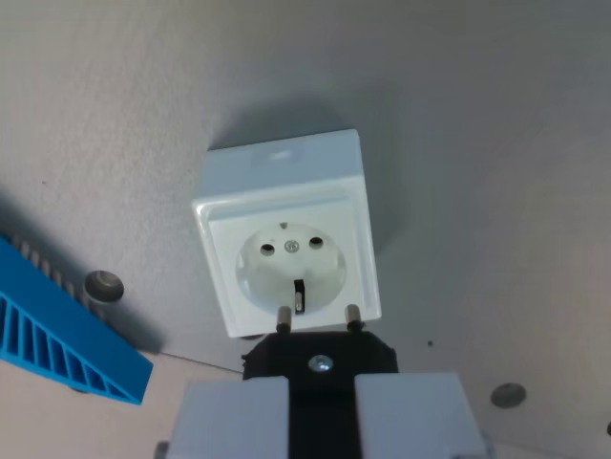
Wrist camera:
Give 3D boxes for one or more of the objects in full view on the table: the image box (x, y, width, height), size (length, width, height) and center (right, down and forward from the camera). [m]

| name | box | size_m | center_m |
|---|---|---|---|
| white power socket | [192, 130, 189, 207] | [0.059, 0.059, 0.050] | [-0.005, 0.000, 0.228] |

